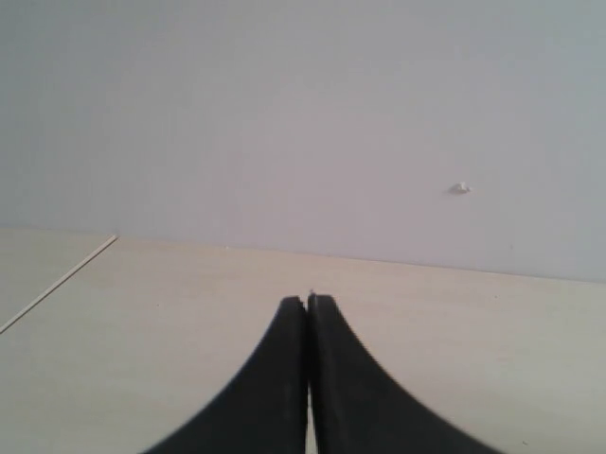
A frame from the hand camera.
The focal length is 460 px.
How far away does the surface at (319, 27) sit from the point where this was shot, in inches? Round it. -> about 23 inches
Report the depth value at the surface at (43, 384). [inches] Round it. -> about 17 inches
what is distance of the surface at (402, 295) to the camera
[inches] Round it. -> about 24 inches
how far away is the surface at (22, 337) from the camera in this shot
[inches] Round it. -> about 20 inches
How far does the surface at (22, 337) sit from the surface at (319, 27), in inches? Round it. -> about 19 inches
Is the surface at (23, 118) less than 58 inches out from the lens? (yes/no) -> yes
